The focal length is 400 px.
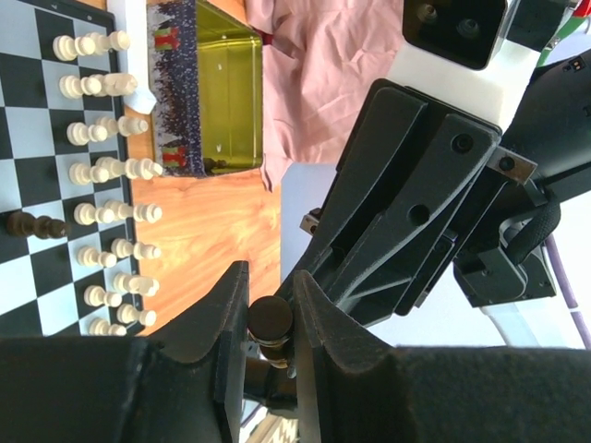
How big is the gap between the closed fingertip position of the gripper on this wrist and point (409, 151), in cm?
8.2

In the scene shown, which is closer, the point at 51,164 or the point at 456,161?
the point at 456,161

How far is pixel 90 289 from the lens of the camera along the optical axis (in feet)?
0.990

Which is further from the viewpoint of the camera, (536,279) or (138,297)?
(138,297)

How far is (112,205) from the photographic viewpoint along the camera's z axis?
31.4 cm

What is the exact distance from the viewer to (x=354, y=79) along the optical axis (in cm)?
63.2

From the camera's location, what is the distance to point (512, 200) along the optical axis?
26.5 centimetres

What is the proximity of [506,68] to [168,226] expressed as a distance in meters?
0.355

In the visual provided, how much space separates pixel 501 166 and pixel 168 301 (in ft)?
1.220

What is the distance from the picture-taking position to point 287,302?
0.460ft

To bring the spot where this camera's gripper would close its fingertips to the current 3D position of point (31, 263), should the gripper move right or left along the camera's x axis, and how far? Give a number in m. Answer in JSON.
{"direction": "left", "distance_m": 0.167}

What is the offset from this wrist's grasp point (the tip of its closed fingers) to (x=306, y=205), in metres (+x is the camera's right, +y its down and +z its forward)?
(0.031, -0.055, 0.724)

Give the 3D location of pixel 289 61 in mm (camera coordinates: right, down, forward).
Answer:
(-11, -253, 631)

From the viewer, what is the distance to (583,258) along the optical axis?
28.13 inches

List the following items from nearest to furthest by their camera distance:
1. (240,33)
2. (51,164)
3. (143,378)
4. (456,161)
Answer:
(143,378) < (456,161) < (51,164) < (240,33)

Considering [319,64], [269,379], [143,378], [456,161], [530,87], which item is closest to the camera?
[143,378]

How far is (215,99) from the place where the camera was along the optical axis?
20.39 inches

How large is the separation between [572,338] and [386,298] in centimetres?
23.3

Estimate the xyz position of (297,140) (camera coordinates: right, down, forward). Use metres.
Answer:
(0.003, -0.141, 0.700)

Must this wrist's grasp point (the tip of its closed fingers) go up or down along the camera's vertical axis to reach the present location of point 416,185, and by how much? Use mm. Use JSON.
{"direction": "up", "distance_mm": 34}

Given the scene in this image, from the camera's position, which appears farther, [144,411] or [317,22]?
[317,22]

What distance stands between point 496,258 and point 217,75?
407 mm

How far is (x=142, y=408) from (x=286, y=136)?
67.4 centimetres

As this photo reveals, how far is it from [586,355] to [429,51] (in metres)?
0.172

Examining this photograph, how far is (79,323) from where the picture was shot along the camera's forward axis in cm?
29.8

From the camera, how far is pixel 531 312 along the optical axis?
12.00 inches

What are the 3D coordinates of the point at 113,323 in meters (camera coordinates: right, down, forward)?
(-0.159, 0.089, 0.335)
